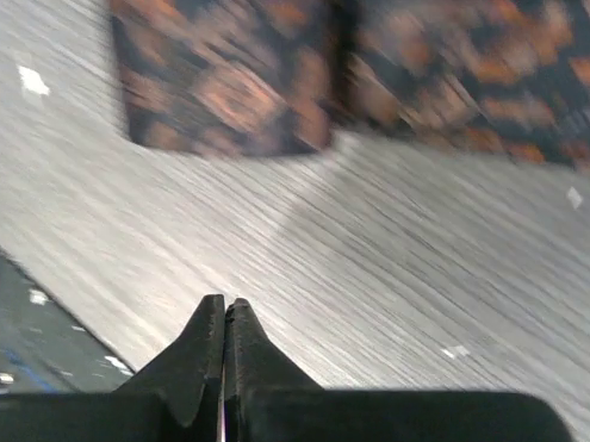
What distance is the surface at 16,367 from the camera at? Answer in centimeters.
28.3 centimeters from the camera.
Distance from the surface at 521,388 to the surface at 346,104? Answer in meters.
About 0.100 meters apart.
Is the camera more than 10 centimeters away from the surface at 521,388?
yes
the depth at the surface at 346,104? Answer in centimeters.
15.4 centimeters or so.
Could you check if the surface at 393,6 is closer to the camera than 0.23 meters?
yes
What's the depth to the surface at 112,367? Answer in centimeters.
About 24.5 centimeters.
